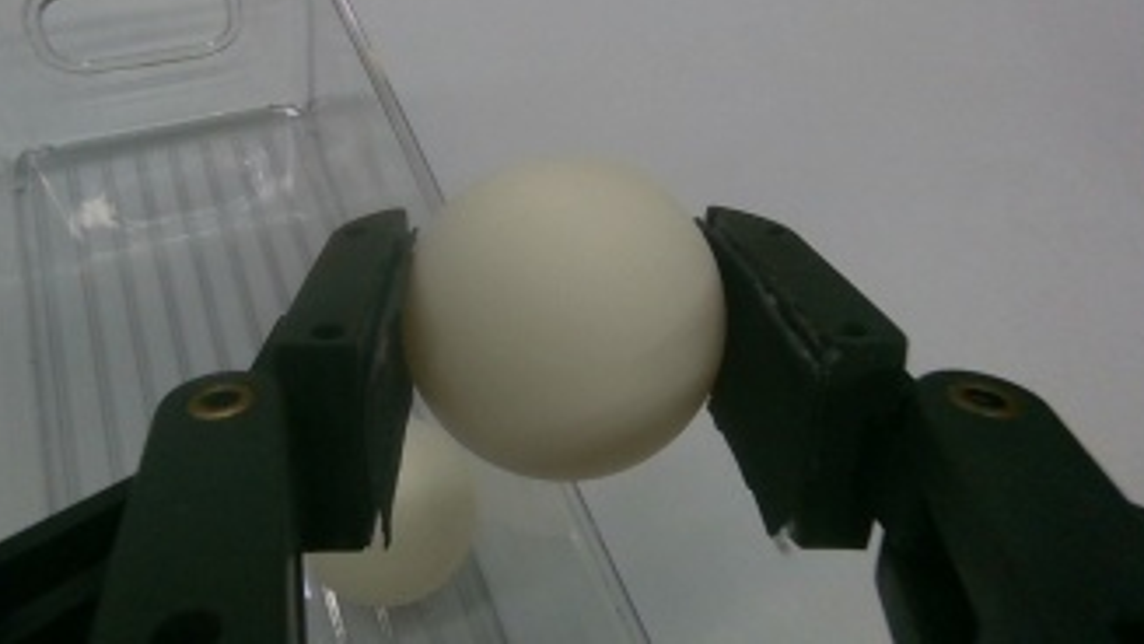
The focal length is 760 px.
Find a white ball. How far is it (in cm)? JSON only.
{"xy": [568, 299], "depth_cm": 7.1}
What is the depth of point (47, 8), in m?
0.207
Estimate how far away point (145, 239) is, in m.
0.229
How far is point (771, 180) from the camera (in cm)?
28.2
